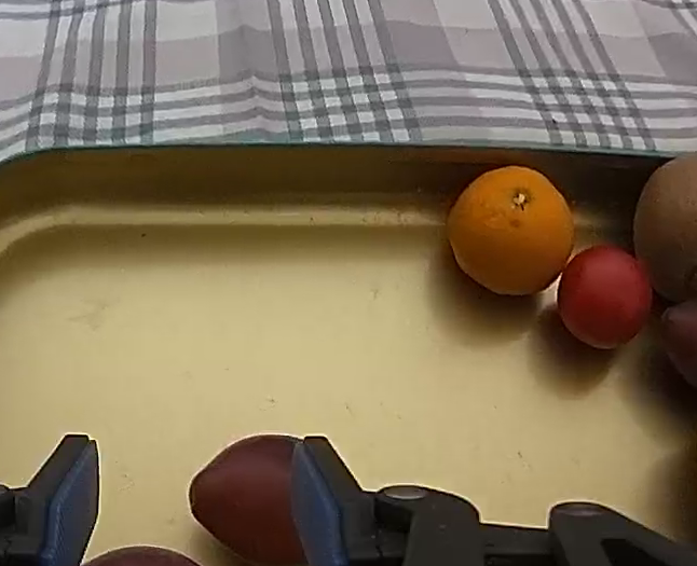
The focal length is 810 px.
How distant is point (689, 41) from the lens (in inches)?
13.38

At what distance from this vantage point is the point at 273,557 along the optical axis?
0.201 metres

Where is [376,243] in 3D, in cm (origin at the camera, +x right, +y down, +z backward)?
(1.0, -1.4, -28.5)

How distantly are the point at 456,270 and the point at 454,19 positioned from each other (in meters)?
0.119

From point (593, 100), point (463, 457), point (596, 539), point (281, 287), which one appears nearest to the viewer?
point (596, 539)

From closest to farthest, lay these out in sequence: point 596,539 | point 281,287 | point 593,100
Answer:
point 596,539 < point 281,287 < point 593,100

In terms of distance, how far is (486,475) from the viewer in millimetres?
247

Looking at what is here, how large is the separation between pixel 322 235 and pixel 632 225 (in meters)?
0.123

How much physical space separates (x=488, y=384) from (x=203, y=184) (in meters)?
0.118

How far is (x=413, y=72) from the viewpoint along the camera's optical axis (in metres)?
0.310

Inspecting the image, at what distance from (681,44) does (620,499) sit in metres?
0.210

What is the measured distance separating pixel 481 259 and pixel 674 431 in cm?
9.3

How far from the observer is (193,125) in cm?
28.8

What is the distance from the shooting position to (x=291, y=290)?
0.271m

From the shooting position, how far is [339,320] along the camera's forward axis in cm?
26.8

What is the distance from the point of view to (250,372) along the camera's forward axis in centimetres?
25.4

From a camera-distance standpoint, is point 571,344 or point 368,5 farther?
point 368,5

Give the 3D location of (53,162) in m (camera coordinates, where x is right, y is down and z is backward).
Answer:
(-0.097, -0.040, -0.252)

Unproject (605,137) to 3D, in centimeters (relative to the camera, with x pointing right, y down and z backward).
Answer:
(10.3, -5.6, -30.3)

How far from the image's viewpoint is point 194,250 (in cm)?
27.2

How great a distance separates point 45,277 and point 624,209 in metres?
0.217

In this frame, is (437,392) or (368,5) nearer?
(437,392)

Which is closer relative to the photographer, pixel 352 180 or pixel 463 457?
pixel 463 457
